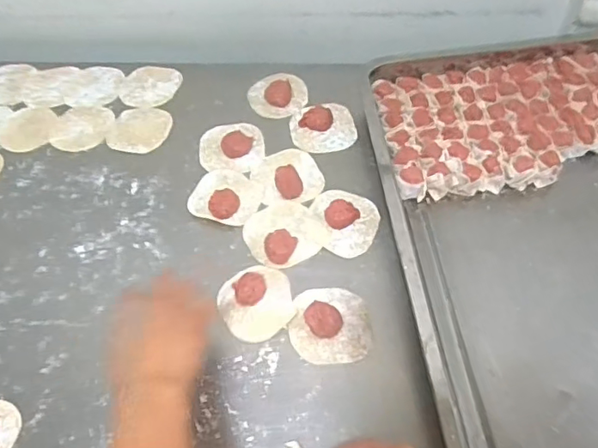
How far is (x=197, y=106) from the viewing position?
73.2cm

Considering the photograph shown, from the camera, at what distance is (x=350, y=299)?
1.870ft

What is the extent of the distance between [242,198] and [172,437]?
340 millimetres

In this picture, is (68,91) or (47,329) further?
(68,91)

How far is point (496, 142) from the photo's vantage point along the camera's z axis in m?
0.633

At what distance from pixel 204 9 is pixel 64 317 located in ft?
1.577

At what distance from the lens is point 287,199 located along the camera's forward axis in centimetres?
64.2

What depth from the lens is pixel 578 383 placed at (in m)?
0.507

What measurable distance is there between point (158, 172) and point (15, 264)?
0.630 feet

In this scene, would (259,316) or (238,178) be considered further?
(238,178)

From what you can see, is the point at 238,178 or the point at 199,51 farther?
the point at 199,51

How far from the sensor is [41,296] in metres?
0.593

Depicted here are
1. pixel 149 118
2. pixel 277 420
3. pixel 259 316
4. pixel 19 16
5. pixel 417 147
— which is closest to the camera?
pixel 277 420

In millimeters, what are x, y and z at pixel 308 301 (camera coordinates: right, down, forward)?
(10, 80, 566)

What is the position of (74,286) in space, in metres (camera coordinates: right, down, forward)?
(-0.246, 0.068, 0.601)

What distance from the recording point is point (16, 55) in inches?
32.81

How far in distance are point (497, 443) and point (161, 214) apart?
421mm

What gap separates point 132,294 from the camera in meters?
0.459

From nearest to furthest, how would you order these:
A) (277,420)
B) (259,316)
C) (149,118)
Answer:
(277,420)
(259,316)
(149,118)

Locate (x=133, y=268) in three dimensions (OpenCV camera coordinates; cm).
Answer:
(-18.2, 4.9, 60.3)

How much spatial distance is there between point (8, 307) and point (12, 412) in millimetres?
118

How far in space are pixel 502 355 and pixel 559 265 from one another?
0.129m

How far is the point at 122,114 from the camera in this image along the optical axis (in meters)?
0.742
